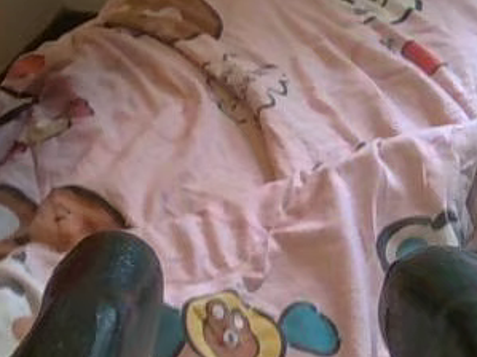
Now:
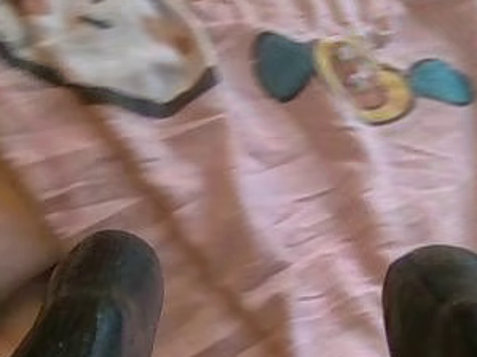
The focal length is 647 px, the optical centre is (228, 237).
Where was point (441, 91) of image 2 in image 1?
[309, 340]
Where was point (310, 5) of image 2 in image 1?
[190, 245]
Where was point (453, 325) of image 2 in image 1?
on the gripper
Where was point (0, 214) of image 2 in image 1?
out of view
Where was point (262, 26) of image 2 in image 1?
hidden
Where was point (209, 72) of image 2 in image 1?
out of view
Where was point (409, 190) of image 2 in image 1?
out of view
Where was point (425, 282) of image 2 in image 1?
on the gripper
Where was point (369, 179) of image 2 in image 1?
out of view
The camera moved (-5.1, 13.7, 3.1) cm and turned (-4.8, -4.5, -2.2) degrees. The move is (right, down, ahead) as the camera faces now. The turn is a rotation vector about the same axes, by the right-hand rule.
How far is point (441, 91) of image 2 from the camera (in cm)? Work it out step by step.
Same point in image 1: (309, 340)
Lens distortion: small
Without the rotation = (309, 340) rotated by (4.8, 4.5, 2.2) degrees = (357, 290)
Disparity in y = 290 - 91 = 199 px
Pixels from centre = 290 - 237 = 53 px
Depth = (focal length * move down - pixels from centre * move ahead) / disparity = (647 * 13.7 - 53 * 3.1) / 199 = (8863.9 - 164.3) / 199 = 8699.6 / 199 = 43.7 cm
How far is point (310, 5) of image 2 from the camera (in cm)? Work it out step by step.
Same point in image 1: (190, 245)
Lens distortion: small
Without the rotation = (190, 245) rotated by (4.8, 4.5, 2.2) degrees = (242, 190)
Disparity in y = 190 - 5 = 185 px
Pixels from centre = 190 - 237 = -47 px
Depth = (focal length * move down - pixels from centre * move ahead) / disparity = (647 * 13.7 - (-47) * 3.1) / 185 = (8863.9 - (-145.7)) / 185 = 9009.6 / 185 = 48.7 cm
